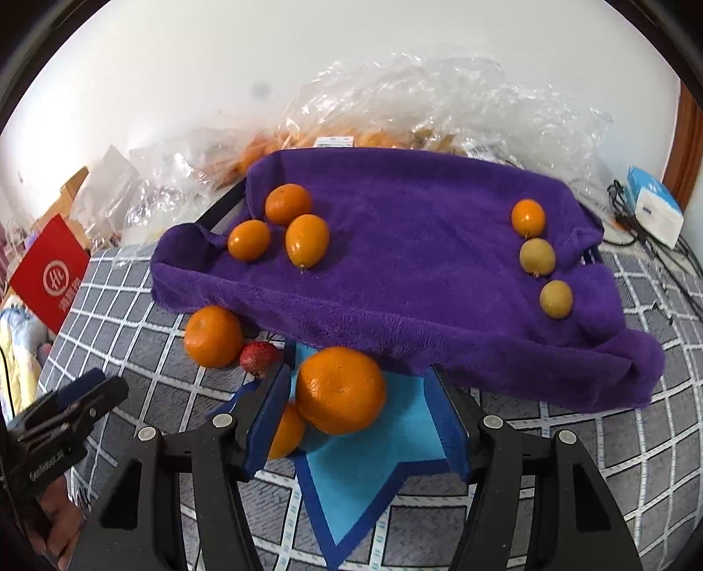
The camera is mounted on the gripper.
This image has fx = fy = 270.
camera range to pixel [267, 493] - 10.4 centimeters
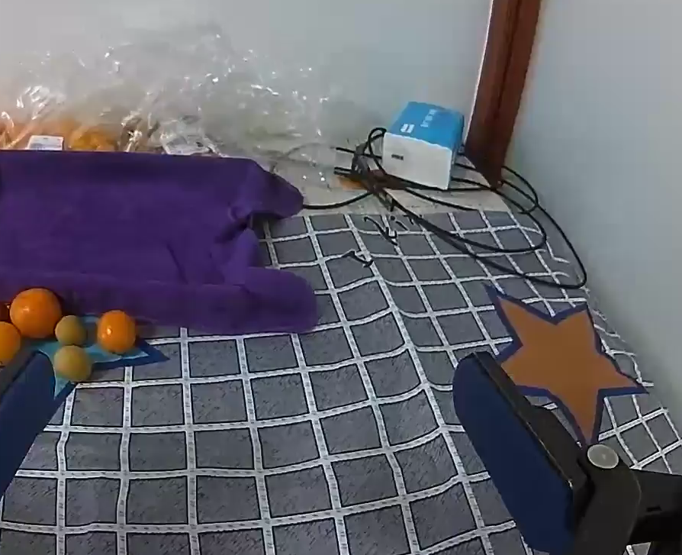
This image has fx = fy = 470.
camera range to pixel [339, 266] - 42.6 centimeters
